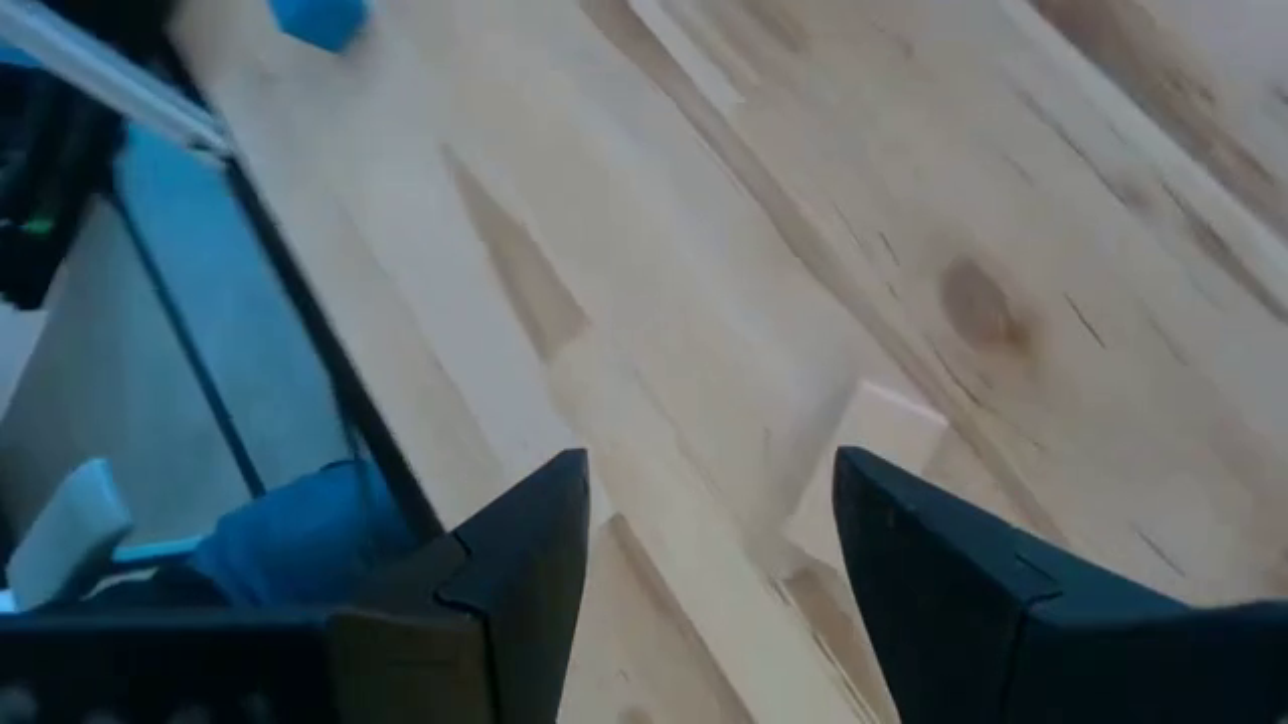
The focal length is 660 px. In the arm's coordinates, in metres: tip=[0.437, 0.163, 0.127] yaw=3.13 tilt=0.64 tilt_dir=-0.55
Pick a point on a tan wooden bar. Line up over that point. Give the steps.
Tan wooden bar: pixel (890, 425)
Spot straight below the gripper: (886, 408)
Offset right in the image ≈ 0.001 m
Offset up in the image ≈ -0.005 m
Image right, in the arm's axes = (cos(yaw), sin(yaw)) = (cos(3.13), sin(3.13)) = (-1.000, 0.012)
Image up, in the arm's axes = (-sin(yaw), cos(yaw)) = (-0.012, -1.000)
Move = offset right × image right + offset up × image up = 0.001 × (-1.000, 0.012) + (-0.005) × (-0.012, -1.000) = (-0.001, 0.005) m
New position = tip + move = (0.437, 0.163) + (-0.001, 0.005) = (0.436, 0.168) m
Length of the move = √((-0.001)² + 0.005²) = 0.005 m
Already lined up (within 0.02 m)? 0.005 < 0.02, so yes
